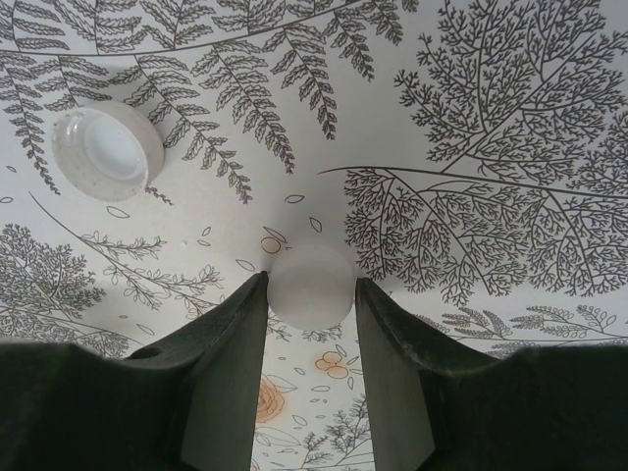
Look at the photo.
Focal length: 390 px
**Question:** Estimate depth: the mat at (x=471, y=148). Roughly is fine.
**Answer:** 5 inches.

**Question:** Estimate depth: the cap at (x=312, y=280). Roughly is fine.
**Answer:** 5 inches.

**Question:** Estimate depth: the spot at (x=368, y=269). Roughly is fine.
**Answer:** 6 inches.

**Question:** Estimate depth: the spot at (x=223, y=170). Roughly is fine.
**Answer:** 5 inches.

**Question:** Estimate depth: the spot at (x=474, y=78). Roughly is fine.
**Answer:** 4 inches.

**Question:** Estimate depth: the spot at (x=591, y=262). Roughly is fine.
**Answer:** 5 inches.

